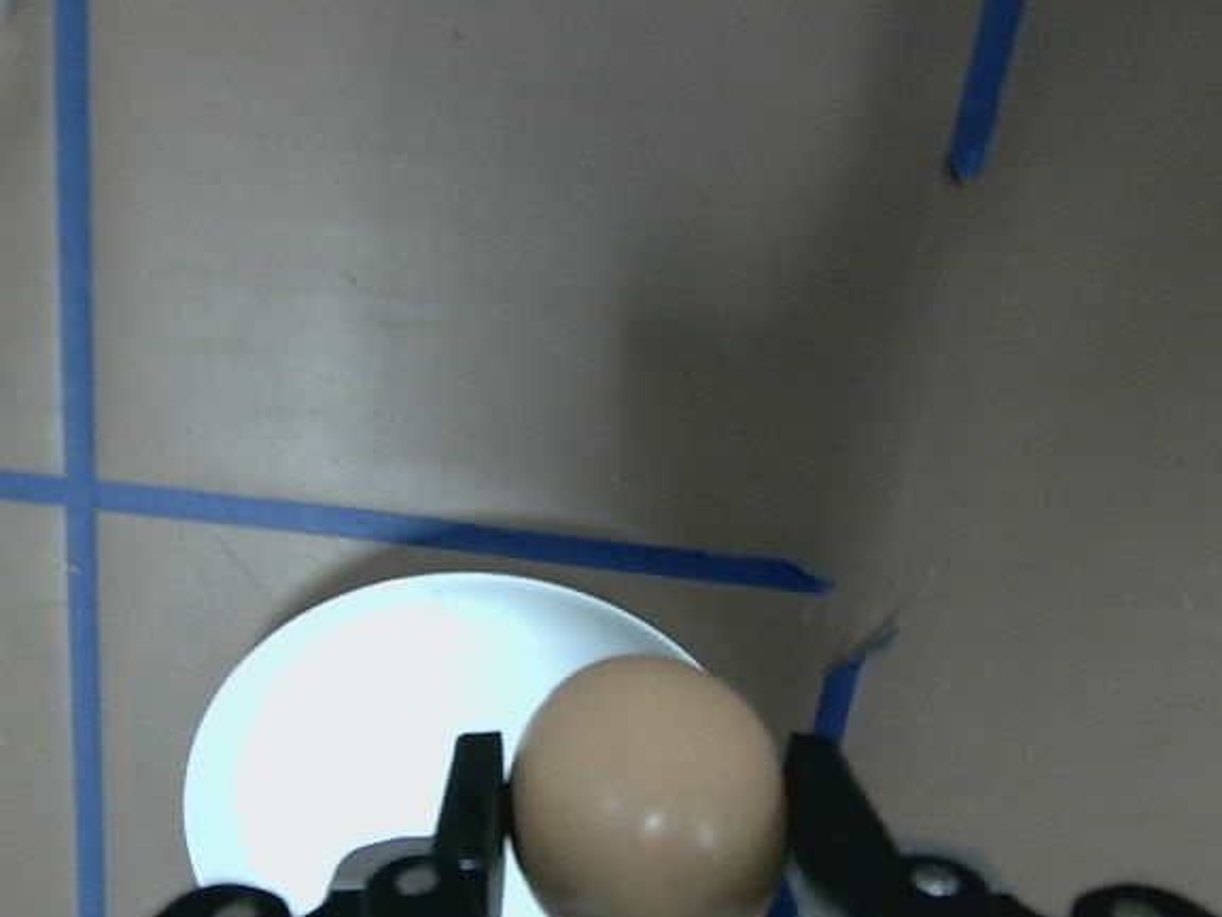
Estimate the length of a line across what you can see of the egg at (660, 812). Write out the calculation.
Physical size ≈ 3.7 cm
Endpoints: (516, 812), (783, 812)
Apparent size = 783 - 516 = 267 px
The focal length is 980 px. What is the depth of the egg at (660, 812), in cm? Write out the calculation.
Distance = focal length * physical size / apparent size = 980 * 3.7 / 267 = 13.6 cm
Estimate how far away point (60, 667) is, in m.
0.314
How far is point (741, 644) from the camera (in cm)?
29.8
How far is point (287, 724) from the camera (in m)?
0.306
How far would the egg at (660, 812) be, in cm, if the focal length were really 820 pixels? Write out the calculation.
Distance = focal length * physical size / apparent size = 820 * 3.7 / 267 = 11.4 cm
